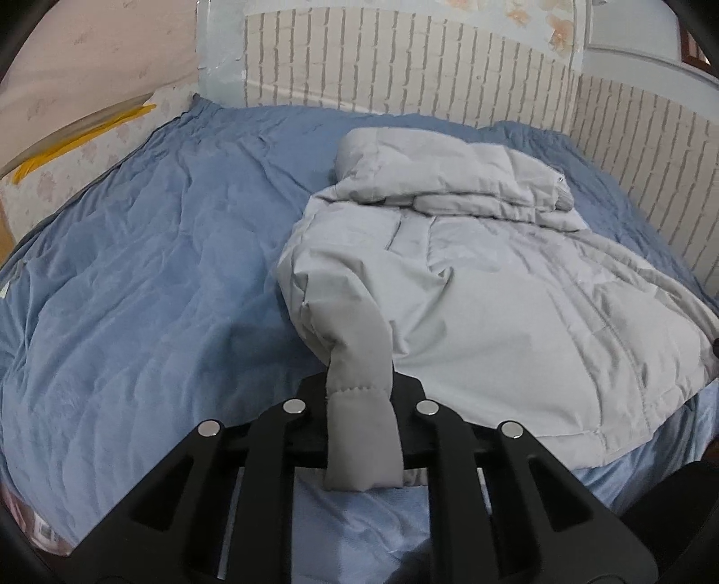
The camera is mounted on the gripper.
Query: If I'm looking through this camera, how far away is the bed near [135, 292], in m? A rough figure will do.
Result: 0.26 m
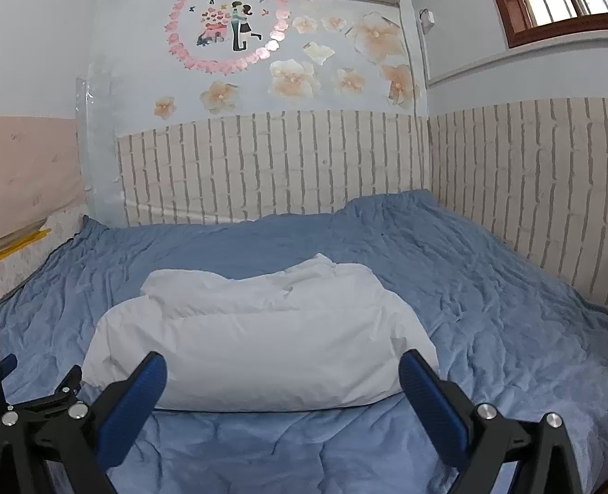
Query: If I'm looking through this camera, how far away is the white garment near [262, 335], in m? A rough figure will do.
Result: 0.33 m
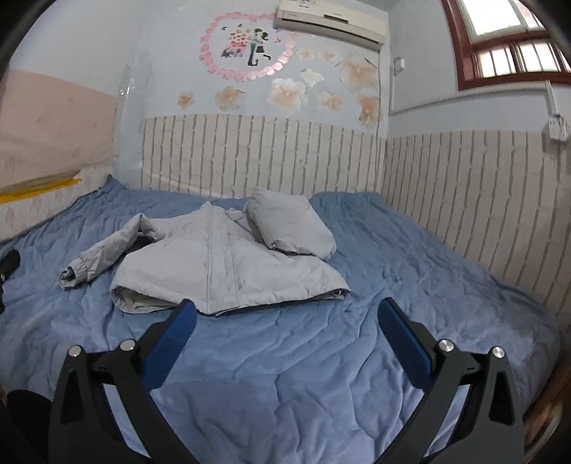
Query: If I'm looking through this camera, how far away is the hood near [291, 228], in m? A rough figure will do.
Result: 0.65 m
